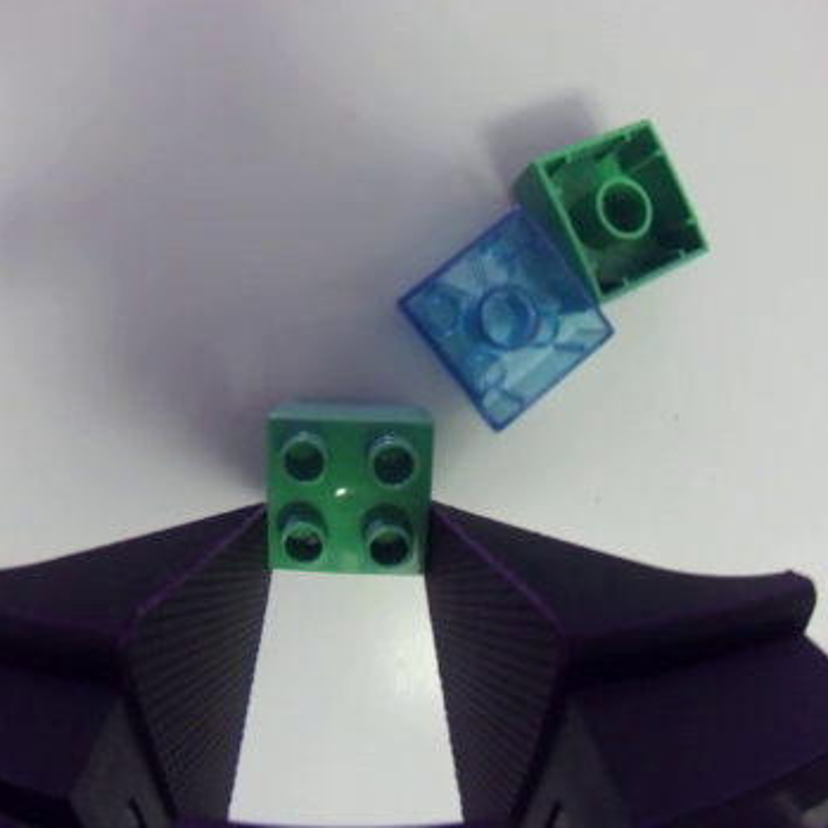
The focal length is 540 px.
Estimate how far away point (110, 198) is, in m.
0.122
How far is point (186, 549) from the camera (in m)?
0.068
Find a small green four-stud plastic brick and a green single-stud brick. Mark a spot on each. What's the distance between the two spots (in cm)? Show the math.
Small green four-stud plastic brick: at (352, 478), depth ≈ 9.4 cm
Green single-stud brick: at (622, 207), depth ≈ 10.2 cm
Difference across the image ≈ 8.0 cm
Depth difference = 10.2 − 9.4 = 0.8 cm
Distance = √(difference across the image² + depth difference²) = √(8.0² + 0.8²) = 8.0 cm
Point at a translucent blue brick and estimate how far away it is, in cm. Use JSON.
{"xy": [506, 319], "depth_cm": 10.2}
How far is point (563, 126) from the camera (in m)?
0.117
